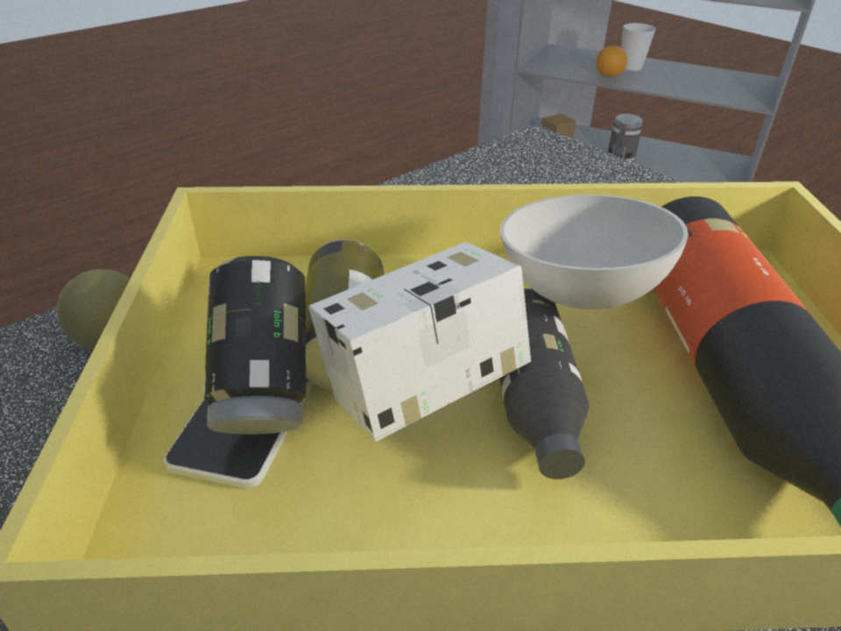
From the camera's viewpoint, is the bottle at (547,393) closer in than the ball at (89,305)? Reply YES or NO. YES
I need to know which of the jar at (255,346) and the bowl at (593,245) is farther from the camera. bowl
Which is the more distant of the surface at (512,607) and the surface at (156,380)? surface at (156,380)
Estimate the true distance between the ball at (89,305) and the surface at (626,213). I need it in millimeters. A rough figure will do. 437
The bottle at (547,393) to the jar at (255,346), how far (millimeters)? A rough figure will do. 194
Which is closer to where the photo was taken from, the surface at (303,24) or the surface at (418,611)? surface at (418,611)
From where this photo was taken, how far away is the surface at (419,383) (millimeters)? A rough figure will do. 423
